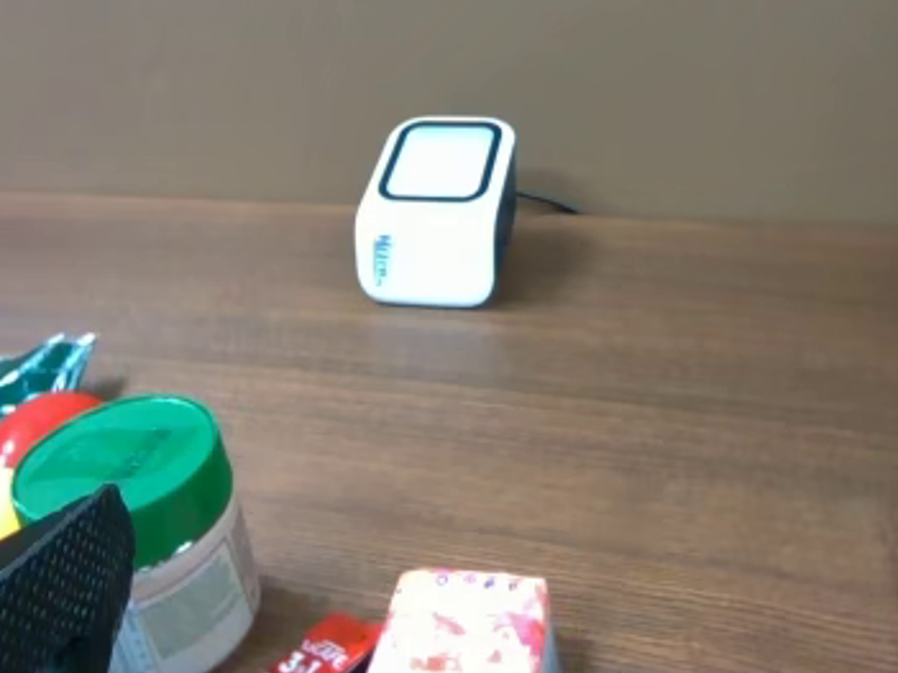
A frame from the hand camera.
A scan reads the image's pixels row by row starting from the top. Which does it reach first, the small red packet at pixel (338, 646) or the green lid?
the green lid

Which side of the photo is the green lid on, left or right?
left

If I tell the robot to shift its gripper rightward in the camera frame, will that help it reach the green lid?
no

